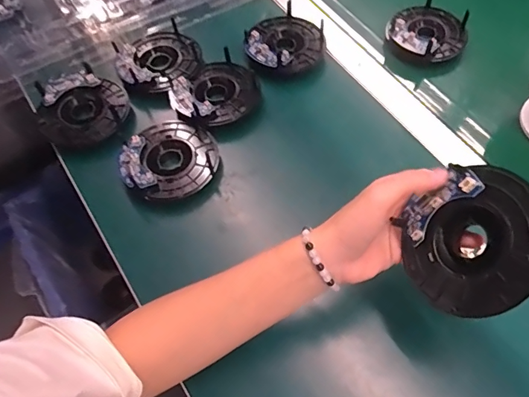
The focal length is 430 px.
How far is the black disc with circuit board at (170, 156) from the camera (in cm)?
46.0
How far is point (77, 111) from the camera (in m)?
0.473
